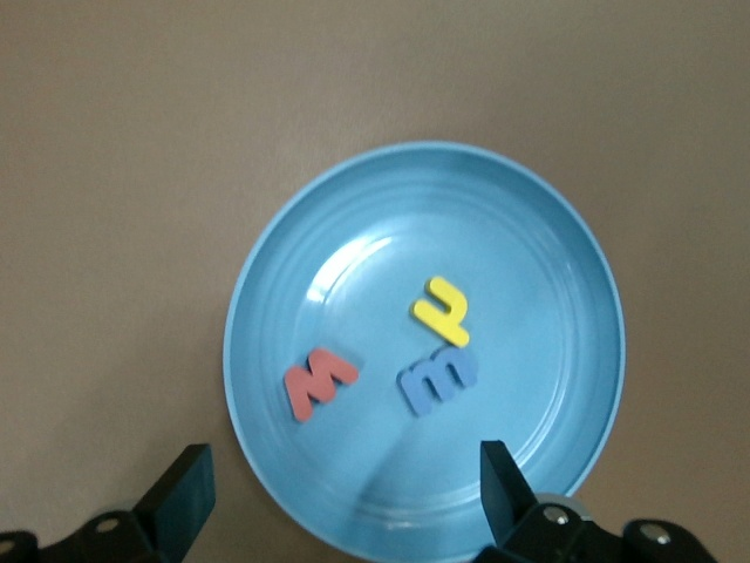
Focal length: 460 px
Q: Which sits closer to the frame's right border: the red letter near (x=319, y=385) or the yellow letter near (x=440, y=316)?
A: The yellow letter.
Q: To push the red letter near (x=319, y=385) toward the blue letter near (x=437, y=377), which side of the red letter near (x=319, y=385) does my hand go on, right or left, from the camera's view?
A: Left.
